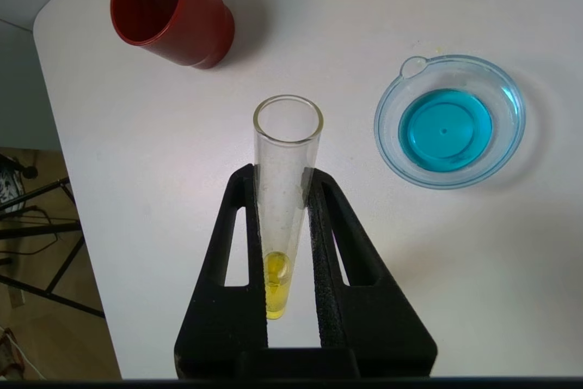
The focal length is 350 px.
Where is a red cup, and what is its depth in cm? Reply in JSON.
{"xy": [180, 27], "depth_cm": 28.4}
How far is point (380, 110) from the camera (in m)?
0.251
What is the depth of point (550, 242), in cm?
23.9
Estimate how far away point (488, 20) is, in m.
0.256
